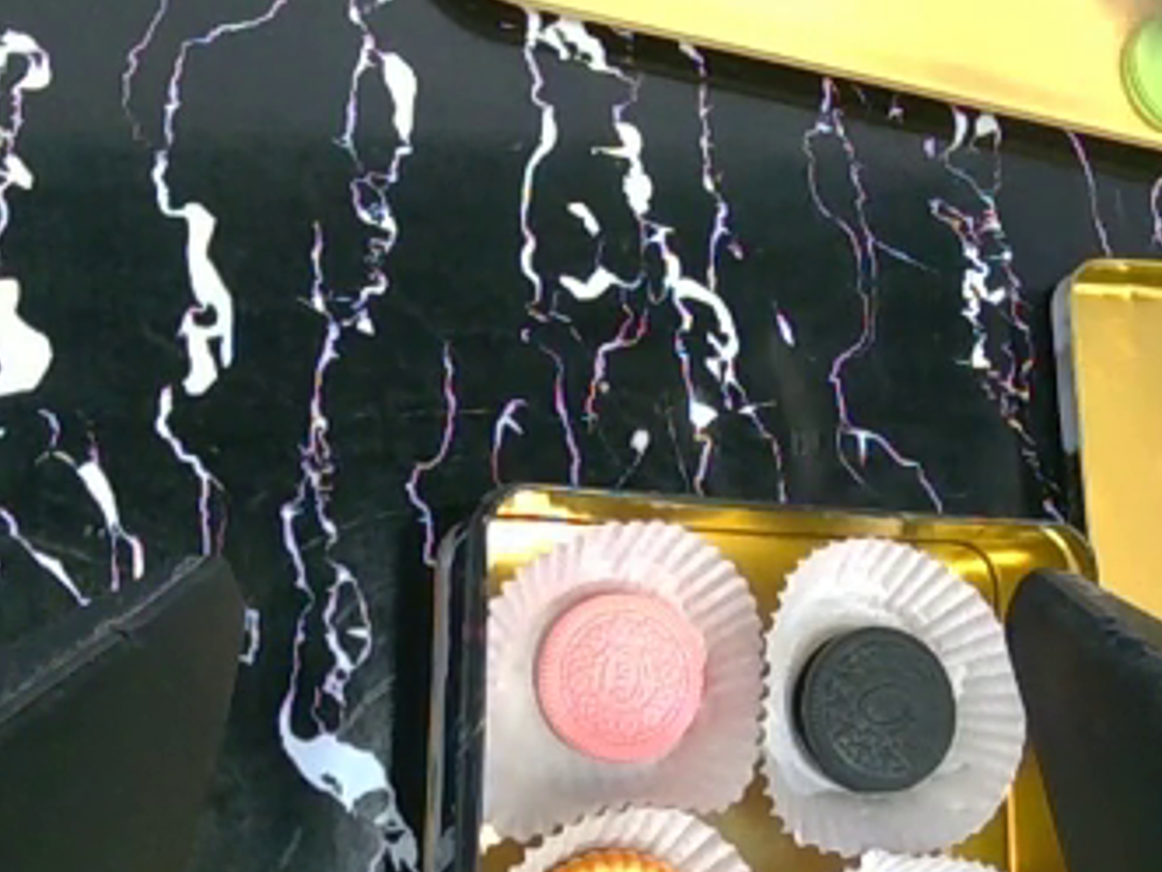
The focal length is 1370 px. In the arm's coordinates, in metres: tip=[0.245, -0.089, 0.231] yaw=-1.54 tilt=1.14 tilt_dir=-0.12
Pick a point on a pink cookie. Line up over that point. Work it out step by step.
Pink cookie: at (624, 656)
Going straight down, the gripper lands at: (369, 699)
Offset right in the picture ≈ 0.064 m
Offset up in the picture ≈ 0.012 m
Picture right, in the arm's axes = (cos(yaw), sin(yaw)) = (cos(-1.54), sin(-1.54)) = (0.031, -1.000)
Picture up, in the arm's axes = (-sin(yaw), cos(yaw)) = (1.000, 0.031)
Move = offset right × picture right + offset up × picture up = 0.064 × (0.031, -1.000) + 0.012 × (1.000, 0.031) = (0.014, -0.064) m
Target = tip + move = (0.245, -0.089) + (0.014, -0.064) = (0.259, -0.153) m
Distance to move = √(0.014² + (-0.064)²) = 0.066 m
Already lined up (within 0.02 m)? 0.066 ≥ 0.02, so no
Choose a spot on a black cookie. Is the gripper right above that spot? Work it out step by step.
Black cookie: at (873, 702)
Going straight down, the gripper lands at: (369, 699)
Offset right in the picture ≈ 0.136 m
Offset up in the picture ≈ 0.002 m
Picture right, in the arm's axes = (cos(yaw), sin(yaw)) = (cos(-1.54), sin(-1.54)) = (0.031, -1.000)
Picture up, in the arm's axes = (-sin(yaw), cos(yaw)) = (1.000, 0.031)
Move = offset right × picture right + offset up × picture up = 0.136 × (0.031, -1.000) + 0.002 × (1.000, 0.031) = (0.006, -0.136) m
Target = tip + move = (0.245, -0.089) + (0.006, -0.136) = (0.251, -0.225) m
Distance to move = √(0.006² + (-0.136)²) = 0.136 m
Lined up (within 0.02 m)? 0.136 ≥ 0.02, so no
